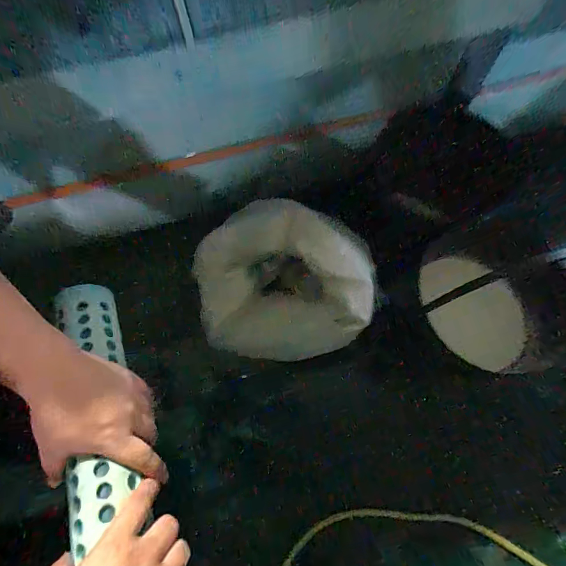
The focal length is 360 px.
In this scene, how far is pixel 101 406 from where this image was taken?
0.348 m

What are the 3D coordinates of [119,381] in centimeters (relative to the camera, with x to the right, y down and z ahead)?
(-16.8, 10.1, 37.4)

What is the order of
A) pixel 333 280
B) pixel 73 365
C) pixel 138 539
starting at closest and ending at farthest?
1. pixel 138 539
2. pixel 73 365
3. pixel 333 280

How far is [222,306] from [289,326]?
145 millimetres

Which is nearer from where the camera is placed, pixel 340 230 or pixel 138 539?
pixel 138 539

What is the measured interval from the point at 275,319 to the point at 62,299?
400mm

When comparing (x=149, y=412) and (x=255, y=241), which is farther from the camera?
(x=255, y=241)

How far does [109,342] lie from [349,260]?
1.383 ft

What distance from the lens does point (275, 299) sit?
0.742 m

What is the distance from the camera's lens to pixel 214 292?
0.736 m

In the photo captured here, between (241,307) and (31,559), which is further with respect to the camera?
(241,307)

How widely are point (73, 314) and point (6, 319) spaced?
0.147 meters

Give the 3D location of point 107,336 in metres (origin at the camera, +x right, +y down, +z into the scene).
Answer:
(-0.214, 0.065, 0.445)

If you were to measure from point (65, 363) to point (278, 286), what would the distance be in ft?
1.460

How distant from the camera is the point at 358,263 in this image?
0.672 meters

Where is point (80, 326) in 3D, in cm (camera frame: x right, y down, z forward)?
(-24.2, 5.2, 43.6)

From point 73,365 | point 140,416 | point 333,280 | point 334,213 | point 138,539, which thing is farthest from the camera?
point 333,280

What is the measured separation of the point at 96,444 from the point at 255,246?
426 mm

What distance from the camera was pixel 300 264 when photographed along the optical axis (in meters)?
0.699

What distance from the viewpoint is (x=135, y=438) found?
36.3 cm

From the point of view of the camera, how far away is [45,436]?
32.9 cm

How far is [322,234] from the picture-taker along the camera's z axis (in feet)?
2.154

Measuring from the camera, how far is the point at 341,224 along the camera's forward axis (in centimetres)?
64.1
